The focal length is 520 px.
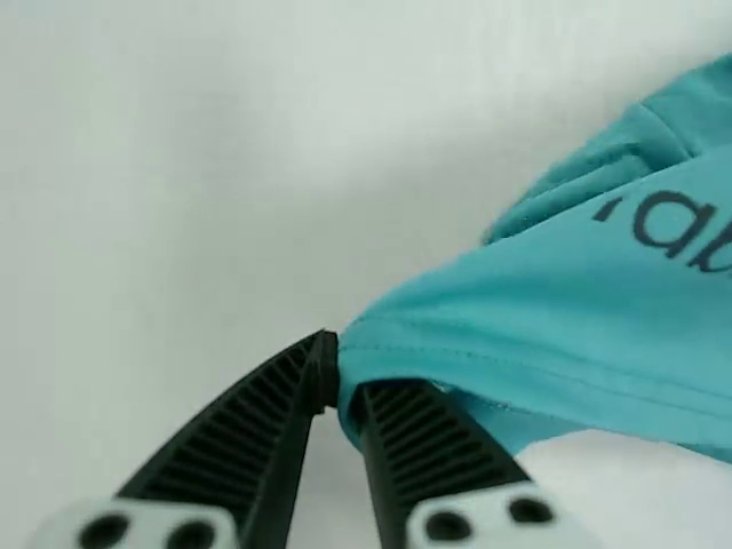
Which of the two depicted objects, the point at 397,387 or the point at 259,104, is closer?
the point at 397,387

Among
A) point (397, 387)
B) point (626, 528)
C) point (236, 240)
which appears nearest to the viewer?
point (397, 387)

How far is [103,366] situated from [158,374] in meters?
0.04

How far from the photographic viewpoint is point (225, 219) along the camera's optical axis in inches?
10.23

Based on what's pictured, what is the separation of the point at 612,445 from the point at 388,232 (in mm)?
121

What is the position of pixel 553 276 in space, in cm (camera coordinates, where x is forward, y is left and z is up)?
(14.0, -5.1, -0.1)

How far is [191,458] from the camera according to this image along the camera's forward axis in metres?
0.09

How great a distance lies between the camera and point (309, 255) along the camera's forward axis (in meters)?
0.24

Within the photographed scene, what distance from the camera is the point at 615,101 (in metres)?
0.20

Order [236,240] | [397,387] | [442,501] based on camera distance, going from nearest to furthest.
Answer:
1. [442,501]
2. [397,387]
3. [236,240]

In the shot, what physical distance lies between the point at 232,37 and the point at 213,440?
227 millimetres

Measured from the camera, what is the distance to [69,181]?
0.30 meters

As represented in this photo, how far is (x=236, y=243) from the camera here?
0.26 m

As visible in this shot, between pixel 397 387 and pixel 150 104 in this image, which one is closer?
pixel 397 387

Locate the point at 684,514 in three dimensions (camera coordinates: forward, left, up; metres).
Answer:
(0.185, -0.115, -0.087)

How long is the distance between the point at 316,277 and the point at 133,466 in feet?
0.49

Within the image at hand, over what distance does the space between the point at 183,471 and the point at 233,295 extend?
0.582 feet

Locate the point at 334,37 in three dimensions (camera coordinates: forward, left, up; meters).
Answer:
(0.239, 0.014, 0.109)

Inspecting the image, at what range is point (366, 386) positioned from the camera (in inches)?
4.51

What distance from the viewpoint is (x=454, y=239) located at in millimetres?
217

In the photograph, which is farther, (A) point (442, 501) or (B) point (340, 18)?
(B) point (340, 18)

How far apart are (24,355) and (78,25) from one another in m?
0.20

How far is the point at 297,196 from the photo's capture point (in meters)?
0.24
